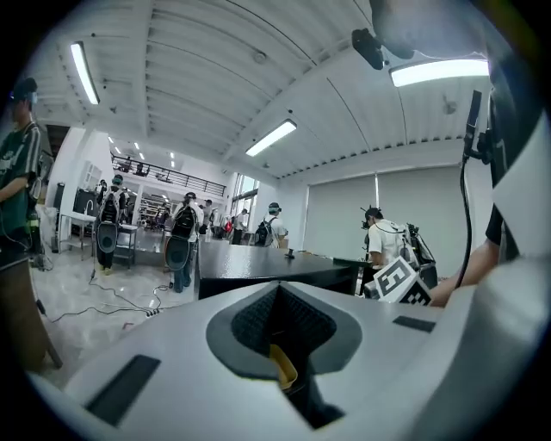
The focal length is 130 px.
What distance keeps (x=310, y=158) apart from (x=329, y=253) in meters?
2.162

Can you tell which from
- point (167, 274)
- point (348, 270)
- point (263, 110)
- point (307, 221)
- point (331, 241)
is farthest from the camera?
point (307, 221)

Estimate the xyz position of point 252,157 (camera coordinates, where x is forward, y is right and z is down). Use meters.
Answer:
(2.924, -0.556, -1.501)

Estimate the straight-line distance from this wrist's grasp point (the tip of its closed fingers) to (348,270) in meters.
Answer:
0.238

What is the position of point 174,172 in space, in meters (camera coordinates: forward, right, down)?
(4.090, -3.895, -1.801)

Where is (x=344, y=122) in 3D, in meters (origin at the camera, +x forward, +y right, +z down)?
(1.523, 1.018, -1.431)

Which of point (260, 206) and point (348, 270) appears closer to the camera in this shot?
point (348, 270)

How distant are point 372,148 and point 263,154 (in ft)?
7.303

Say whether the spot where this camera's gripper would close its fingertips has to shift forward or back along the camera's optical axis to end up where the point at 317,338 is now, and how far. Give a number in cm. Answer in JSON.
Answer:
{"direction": "back", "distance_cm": 4.5}

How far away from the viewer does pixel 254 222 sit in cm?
459.2

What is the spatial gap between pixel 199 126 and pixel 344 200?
3277mm

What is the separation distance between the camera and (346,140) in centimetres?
189.1

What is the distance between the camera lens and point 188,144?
236.5cm

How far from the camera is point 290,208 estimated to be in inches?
140.78

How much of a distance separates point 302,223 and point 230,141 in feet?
8.109

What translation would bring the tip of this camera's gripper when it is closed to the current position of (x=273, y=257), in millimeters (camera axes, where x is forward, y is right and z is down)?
(206, -14, 40)

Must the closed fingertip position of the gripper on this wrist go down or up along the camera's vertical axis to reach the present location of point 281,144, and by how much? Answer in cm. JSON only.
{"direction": "up", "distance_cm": 151.9}

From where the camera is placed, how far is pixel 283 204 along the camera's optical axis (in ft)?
12.366

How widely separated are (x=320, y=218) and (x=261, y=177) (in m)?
2.009

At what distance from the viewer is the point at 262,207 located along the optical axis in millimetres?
4472

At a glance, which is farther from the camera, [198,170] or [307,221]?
[198,170]

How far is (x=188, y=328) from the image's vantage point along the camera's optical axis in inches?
2.10

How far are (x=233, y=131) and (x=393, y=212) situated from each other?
10.696 feet

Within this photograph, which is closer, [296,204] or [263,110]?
[263,110]

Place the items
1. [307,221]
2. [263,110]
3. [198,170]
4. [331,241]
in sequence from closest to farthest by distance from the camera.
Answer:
1. [263,110]
2. [331,241]
3. [307,221]
4. [198,170]

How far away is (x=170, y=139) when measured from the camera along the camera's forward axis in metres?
2.119

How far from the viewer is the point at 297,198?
3425 mm
